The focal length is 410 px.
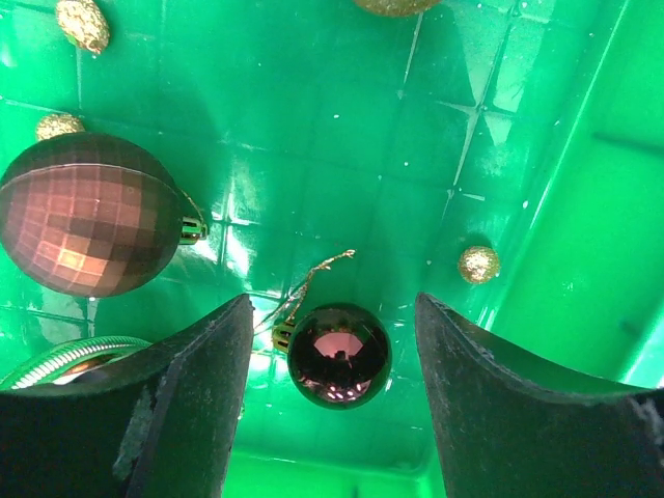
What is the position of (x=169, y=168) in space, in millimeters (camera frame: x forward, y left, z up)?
(139, 57, 29)

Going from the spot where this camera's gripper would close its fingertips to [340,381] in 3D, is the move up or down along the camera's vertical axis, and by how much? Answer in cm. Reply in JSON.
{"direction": "down", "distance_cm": 2.3}

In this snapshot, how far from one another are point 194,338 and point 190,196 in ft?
0.204

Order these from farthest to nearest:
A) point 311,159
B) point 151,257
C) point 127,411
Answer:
point 311,159 → point 151,257 → point 127,411

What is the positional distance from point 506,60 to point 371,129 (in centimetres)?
4.6

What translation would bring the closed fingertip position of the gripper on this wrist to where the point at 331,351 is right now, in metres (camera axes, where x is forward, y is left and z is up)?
(-0.015, 0.000, -0.013)

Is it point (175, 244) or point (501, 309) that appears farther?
point (501, 309)

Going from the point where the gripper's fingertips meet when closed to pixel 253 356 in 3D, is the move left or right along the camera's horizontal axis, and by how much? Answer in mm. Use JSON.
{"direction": "left", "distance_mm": 33}

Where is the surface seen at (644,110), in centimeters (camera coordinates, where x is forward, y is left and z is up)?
(10.7, -8.2, 3.8)

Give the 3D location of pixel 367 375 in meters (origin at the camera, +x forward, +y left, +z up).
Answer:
(0.136, -0.011, -0.041)

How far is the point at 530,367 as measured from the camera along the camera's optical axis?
0.262 feet

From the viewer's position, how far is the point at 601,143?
0.121 m

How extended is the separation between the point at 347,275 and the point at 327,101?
0.063m

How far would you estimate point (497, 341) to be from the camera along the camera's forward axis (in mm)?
96

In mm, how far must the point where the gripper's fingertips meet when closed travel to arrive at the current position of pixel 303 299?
15

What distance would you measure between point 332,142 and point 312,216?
0.027m

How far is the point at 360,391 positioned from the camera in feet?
0.450

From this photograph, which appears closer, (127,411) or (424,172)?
(127,411)

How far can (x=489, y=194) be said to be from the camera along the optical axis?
14.2 cm

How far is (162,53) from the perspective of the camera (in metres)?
0.125

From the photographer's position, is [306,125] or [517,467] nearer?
[517,467]

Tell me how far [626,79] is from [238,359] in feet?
0.466

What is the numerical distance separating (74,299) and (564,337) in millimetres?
178

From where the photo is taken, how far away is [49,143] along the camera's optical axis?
105 millimetres

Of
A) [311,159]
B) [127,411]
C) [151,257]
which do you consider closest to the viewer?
[127,411]

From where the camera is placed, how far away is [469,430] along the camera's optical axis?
0.090 metres

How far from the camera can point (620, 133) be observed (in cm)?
11.4
